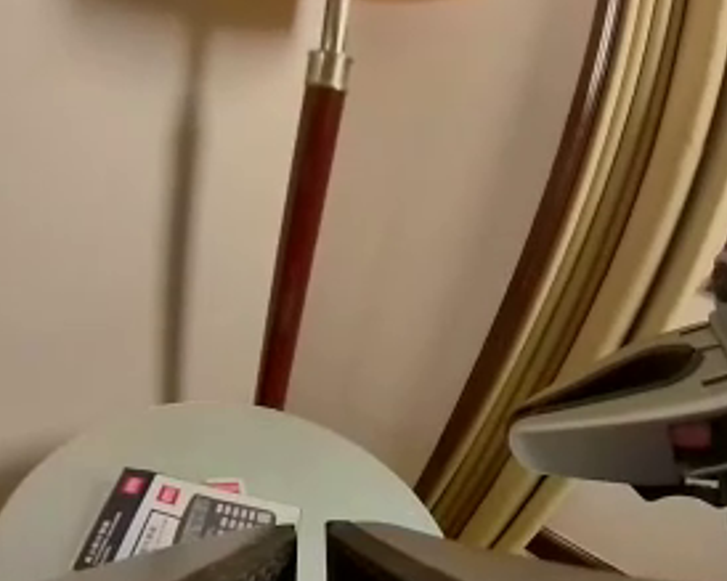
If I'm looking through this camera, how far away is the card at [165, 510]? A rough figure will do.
319 mm.

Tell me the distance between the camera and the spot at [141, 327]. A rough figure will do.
763 mm.

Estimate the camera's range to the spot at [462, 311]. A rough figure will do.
861 mm.

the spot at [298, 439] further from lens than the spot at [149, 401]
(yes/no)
No.

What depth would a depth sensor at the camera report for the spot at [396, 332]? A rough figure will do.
948 mm.

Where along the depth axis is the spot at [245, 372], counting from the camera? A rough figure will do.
1147 mm.

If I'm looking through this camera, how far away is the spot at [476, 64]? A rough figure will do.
762 mm.

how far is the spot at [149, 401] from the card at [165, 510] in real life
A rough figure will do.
626 mm.

